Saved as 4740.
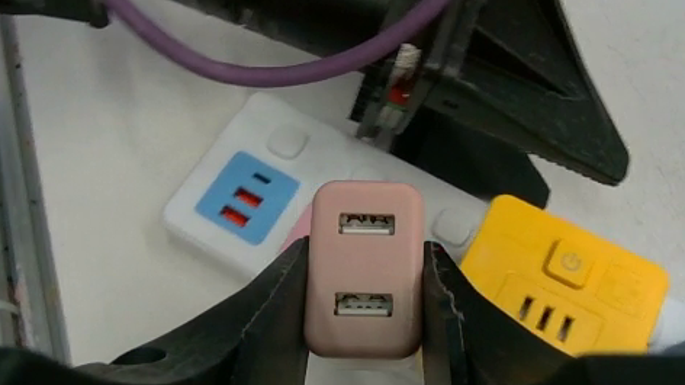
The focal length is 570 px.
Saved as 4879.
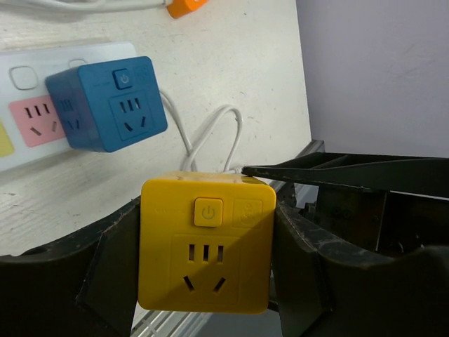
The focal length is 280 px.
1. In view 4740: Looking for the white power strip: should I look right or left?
Left
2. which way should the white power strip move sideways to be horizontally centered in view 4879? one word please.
Right
